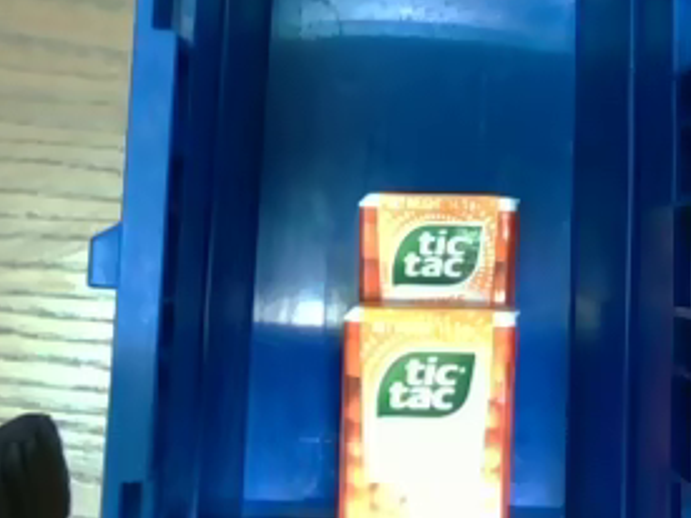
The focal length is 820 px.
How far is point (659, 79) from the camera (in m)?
0.150
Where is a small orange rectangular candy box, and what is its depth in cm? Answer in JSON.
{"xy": [425, 438], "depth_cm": 15.5}
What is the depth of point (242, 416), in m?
0.194
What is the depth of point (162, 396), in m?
0.126
